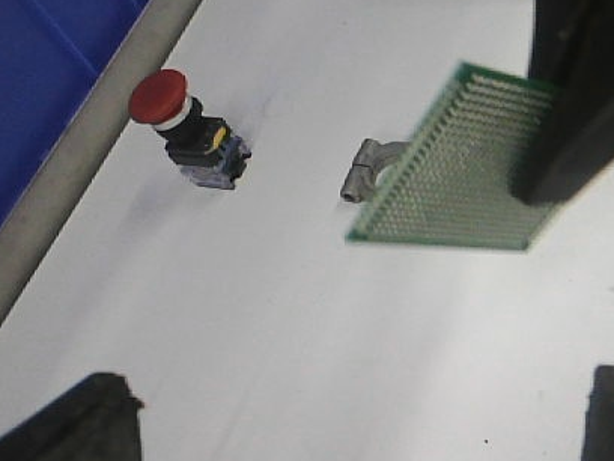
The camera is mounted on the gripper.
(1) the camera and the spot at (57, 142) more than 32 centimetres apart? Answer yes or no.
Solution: Yes
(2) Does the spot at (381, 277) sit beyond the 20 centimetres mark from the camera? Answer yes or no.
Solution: Yes
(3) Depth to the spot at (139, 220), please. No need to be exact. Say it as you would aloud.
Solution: Fifty centimetres
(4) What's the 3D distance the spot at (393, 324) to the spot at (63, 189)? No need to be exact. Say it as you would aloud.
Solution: Twenty-seven centimetres
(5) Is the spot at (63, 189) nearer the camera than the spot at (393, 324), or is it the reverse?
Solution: The spot at (393, 324)
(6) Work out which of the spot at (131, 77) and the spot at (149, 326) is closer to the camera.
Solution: The spot at (149, 326)
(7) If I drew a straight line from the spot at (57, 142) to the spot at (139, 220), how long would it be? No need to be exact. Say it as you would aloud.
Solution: Eight centimetres
